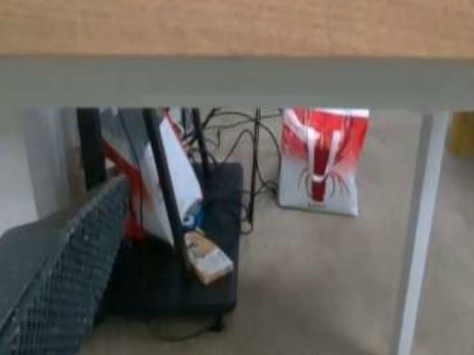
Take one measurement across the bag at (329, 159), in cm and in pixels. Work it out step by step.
Real size: about 26.3 cm
Edge pixels: (281, 156), (357, 162)
Apparent size = sqrt((357 - 281)^2 + (162 - 156)^2) = 76 px
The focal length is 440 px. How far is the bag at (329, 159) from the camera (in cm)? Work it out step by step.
Distance from the camera = focal length * real size / apparent size = 440 * 26.3 / 76 = 152.3 cm
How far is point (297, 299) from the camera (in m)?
1.223
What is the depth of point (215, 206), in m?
1.440
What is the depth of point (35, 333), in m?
0.070
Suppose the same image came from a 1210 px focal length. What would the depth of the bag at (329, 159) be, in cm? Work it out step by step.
Distance from the camera = focal length * real size / apparent size = 1210 * 26.3 / 76 = 418.7 cm
